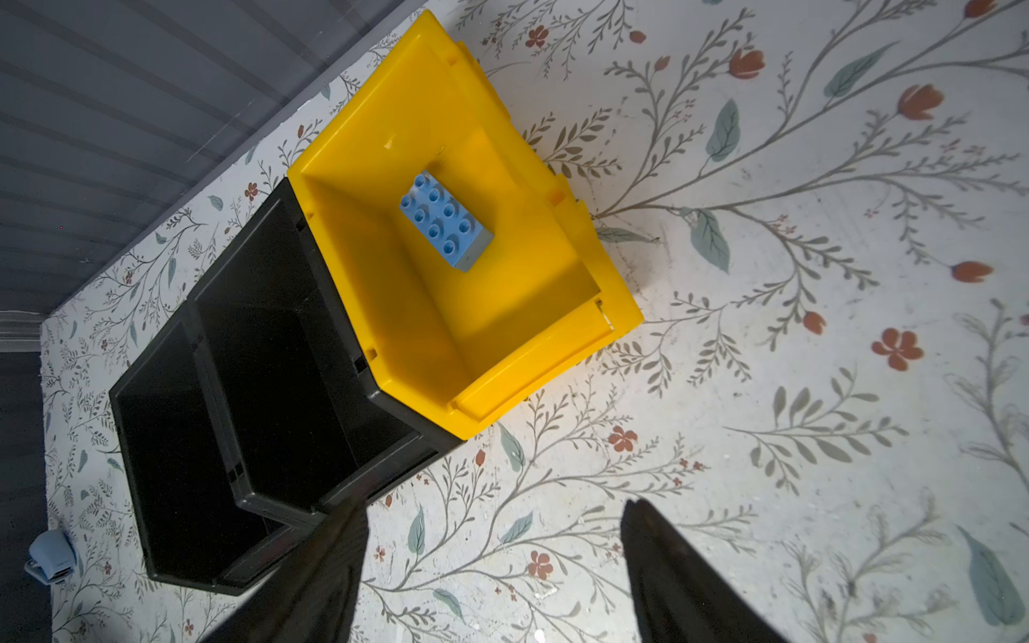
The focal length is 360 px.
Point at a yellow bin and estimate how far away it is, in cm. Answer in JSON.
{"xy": [469, 338], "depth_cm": 24.5}
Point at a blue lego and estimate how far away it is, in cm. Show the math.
Pixel: (455, 233)
Edges: (409, 189), (479, 256)
Apparent span = sqrt((479 - 409)^2 + (256 - 189)^2) = 97 px
Actual span: about 6.7 cm
Distance from the camera = focal length * actual span / apparent span = 360 * 6.7 / 97 = 24.9 cm
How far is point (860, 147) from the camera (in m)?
0.171
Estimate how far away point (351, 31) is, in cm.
33.0
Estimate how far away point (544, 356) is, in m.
0.187
